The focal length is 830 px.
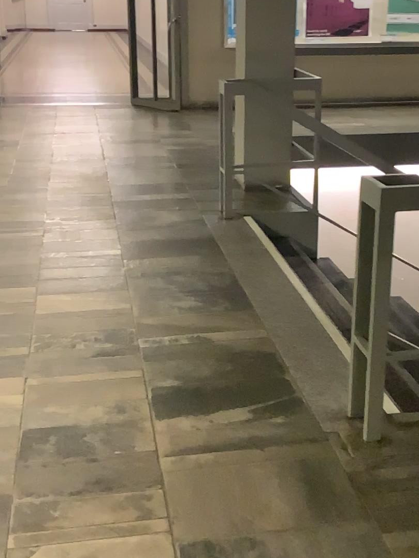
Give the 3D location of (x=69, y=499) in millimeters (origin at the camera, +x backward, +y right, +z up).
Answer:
(-2521, -417, -660)

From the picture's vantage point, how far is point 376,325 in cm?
271

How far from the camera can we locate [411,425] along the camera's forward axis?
2888 mm

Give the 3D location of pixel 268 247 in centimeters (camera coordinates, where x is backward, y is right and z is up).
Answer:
(-489, 35, 19)

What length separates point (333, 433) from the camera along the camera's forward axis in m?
2.89

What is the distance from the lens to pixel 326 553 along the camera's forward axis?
7.47 feet

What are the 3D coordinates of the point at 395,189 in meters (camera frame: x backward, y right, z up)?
(-2.64, 0.60, 0.29)

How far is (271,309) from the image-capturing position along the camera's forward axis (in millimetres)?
3940

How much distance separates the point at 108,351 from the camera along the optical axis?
3500 mm

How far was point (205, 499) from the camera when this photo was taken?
2.53m

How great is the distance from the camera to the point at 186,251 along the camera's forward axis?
4.75 meters

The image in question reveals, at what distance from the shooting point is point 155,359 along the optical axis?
3433 millimetres
